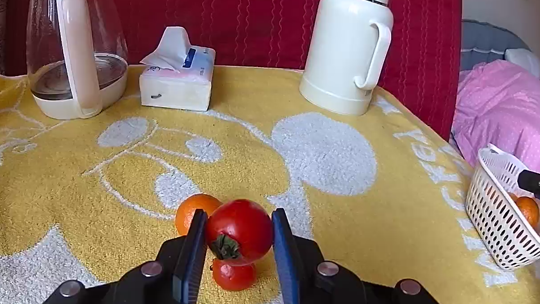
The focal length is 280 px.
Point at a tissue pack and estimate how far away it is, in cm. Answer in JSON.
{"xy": [177, 79], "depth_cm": 33.3}
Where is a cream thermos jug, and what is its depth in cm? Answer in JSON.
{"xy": [349, 39], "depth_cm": 34.7}
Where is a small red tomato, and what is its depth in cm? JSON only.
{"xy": [233, 276], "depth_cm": 16.3}
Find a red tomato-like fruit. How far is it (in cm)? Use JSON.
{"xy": [239, 231], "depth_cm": 10.8}
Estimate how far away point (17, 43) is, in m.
0.625
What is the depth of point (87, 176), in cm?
23.0
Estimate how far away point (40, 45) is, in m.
0.258
